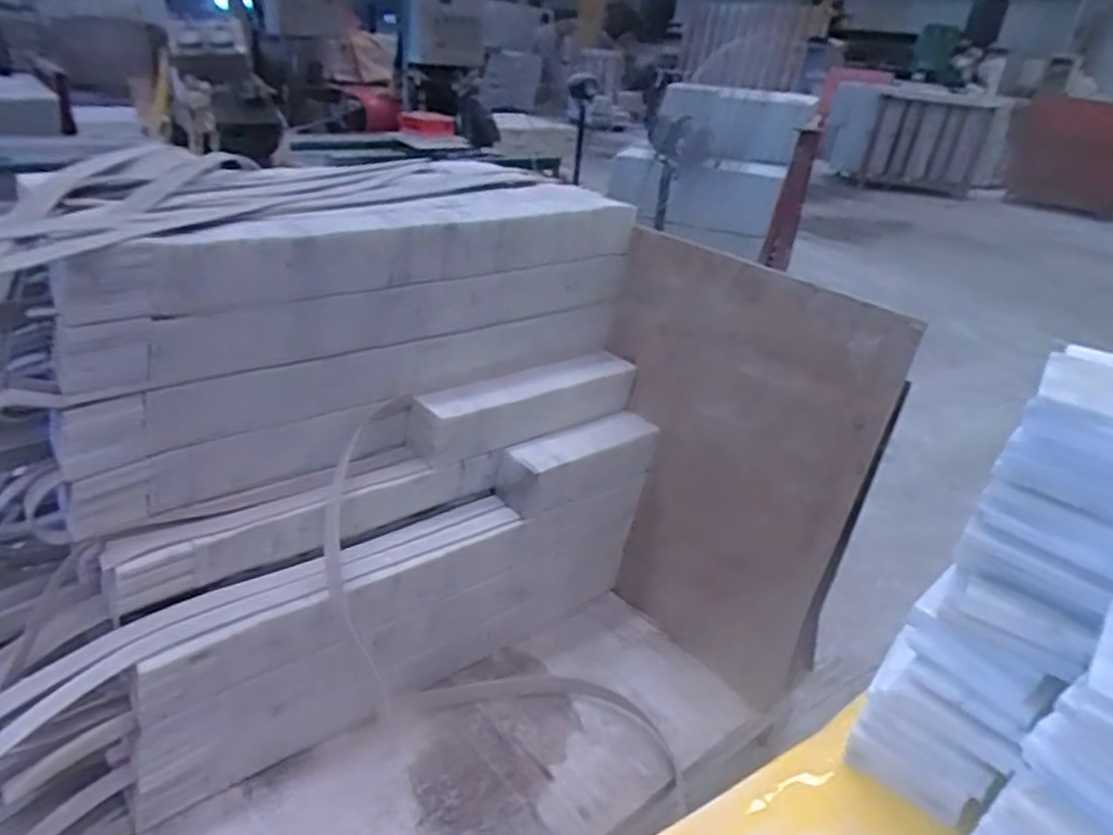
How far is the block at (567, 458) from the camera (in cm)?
143.7
